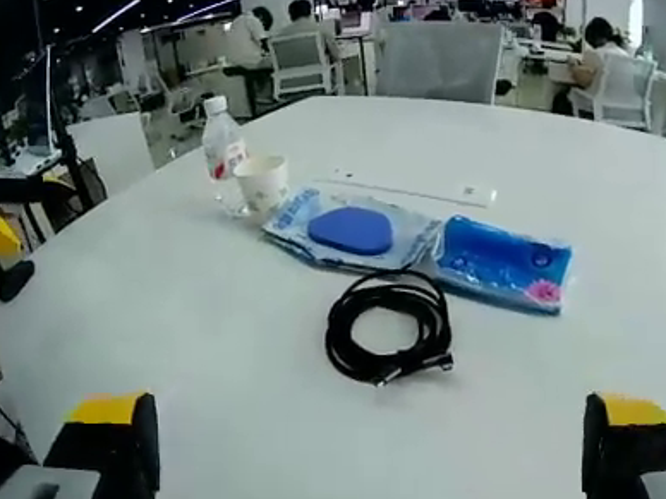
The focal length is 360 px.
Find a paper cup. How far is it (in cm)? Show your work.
Location: (265, 175)
Edges: (243, 193), (287, 174)
Size in the image = sqrt((287 - 243)^2 + (193 - 174)^2) = 48 px
Physical size: about 6.5 cm
Depth = focal length * physical size / size in the image = 360 * 6.5 / 48 = 48.8 cm
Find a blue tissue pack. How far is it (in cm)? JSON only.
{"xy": [500, 266], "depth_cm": 34.4}
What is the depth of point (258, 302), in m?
0.376
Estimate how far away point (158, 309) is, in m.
0.372
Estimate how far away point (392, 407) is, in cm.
26.5
